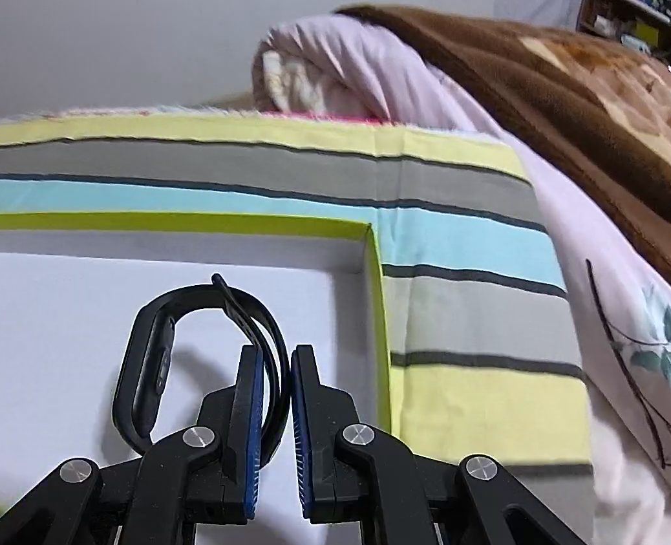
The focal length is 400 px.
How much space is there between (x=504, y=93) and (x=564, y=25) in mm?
1863

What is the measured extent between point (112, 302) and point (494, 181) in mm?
260

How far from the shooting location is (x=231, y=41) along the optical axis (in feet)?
3.49

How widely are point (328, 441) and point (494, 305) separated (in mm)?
148

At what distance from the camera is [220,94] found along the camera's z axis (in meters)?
1.18

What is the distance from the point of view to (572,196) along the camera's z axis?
0.33 meters

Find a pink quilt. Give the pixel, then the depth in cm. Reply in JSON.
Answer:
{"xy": [404, 83], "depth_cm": 41.1}

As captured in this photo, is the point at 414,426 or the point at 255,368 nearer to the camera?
the point at 255,368

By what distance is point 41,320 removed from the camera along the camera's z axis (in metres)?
0.17

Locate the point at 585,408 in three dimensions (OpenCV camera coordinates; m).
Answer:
(0.130, 0.068, 0.165)

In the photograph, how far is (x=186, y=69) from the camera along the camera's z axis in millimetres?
1066

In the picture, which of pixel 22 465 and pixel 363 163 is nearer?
pixel 22 465

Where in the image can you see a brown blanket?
[598,83]

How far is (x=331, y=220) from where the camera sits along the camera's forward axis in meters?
0.19

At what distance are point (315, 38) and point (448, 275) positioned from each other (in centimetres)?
43.4

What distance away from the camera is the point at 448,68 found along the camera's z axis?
0.44 meters

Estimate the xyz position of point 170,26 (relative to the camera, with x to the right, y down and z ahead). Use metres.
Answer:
(-0.464, -0.735, 0.939)

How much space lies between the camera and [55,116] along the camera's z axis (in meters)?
0.31

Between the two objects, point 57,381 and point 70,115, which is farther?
point 70,115
